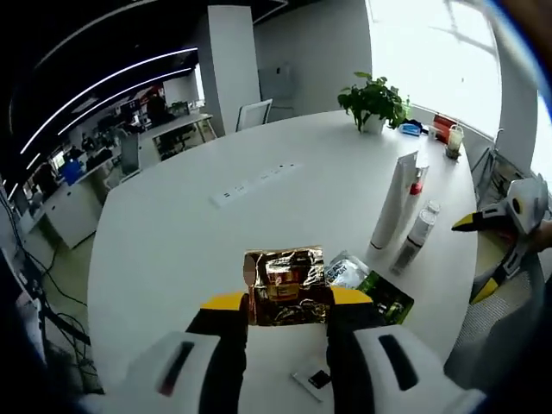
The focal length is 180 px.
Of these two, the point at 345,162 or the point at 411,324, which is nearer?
the point at 411,324

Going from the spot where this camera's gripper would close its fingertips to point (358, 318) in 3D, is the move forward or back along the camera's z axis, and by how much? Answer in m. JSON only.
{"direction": "back", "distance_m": 0.056}

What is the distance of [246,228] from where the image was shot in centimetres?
37.3

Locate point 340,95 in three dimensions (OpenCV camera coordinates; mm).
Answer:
(323, -592, 806)

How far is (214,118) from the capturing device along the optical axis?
253.2 cm

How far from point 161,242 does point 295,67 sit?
313.3 centimetres

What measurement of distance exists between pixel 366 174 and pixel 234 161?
460 millimetres

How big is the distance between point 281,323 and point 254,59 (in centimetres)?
316.5

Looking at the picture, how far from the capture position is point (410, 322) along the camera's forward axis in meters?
0.176

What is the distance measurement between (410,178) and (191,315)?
377mm

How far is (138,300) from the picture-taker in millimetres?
232

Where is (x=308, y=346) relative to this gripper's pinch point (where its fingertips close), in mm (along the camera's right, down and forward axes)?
(40, 133, 61)

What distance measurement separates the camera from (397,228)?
238 mm

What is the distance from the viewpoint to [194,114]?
2.494 metres

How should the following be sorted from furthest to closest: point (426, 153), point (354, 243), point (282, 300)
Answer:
1. point (426, 153)
2. point (354, 243)
3. point (282, 300)

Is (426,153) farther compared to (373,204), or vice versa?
(426,153)

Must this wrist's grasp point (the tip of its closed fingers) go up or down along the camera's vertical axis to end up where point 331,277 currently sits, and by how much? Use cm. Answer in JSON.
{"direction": "down", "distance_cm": 6.1}

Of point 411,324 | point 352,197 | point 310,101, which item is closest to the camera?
point 411,324

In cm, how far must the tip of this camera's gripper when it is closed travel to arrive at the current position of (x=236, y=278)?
18.4

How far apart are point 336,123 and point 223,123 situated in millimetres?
2007

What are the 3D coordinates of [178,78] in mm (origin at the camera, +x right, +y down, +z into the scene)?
(-3012, -3792, 3766)

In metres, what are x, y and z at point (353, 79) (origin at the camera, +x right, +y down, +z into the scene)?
(1.000, -1.722, 1.898)

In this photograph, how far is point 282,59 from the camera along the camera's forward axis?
238.4 cm

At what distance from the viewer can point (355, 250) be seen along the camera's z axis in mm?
301

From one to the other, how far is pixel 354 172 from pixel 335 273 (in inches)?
14.07

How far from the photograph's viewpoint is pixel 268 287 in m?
0.117

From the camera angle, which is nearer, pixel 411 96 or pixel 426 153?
pixel 426 153
